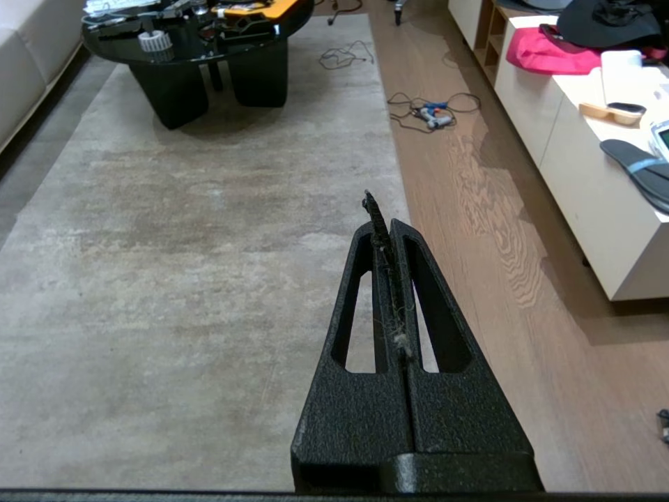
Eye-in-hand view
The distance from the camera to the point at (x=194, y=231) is 1.58 meters.
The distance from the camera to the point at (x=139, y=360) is 1.25 meters.
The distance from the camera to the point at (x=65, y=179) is 1.82 meters.
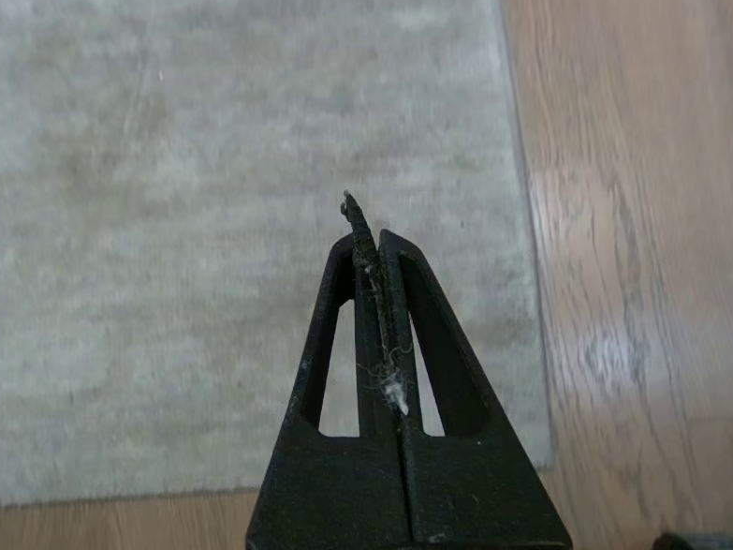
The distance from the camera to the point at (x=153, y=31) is 0.74 meters.
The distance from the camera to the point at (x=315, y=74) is 0.74 meters.
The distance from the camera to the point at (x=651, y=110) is 0.75 meters.
